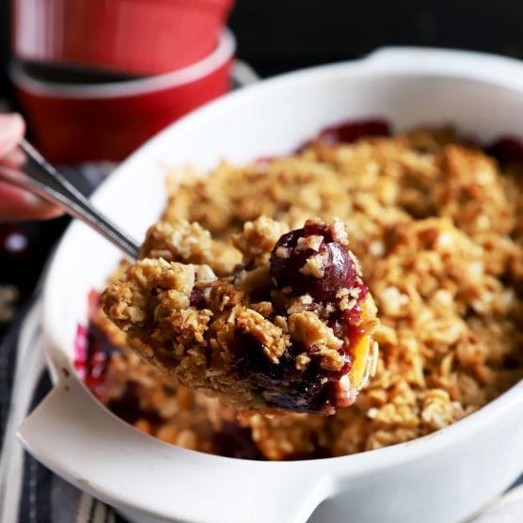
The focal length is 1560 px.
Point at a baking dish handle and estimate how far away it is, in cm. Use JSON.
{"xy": [170, 471], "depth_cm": 40.6}
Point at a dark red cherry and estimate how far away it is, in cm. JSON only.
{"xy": [297, 260], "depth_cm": 38.6}
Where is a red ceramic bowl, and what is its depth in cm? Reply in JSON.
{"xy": [114, 7], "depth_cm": 60.4}
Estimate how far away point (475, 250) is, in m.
0.489
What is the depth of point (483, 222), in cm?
50.1
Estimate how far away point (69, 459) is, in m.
0.410
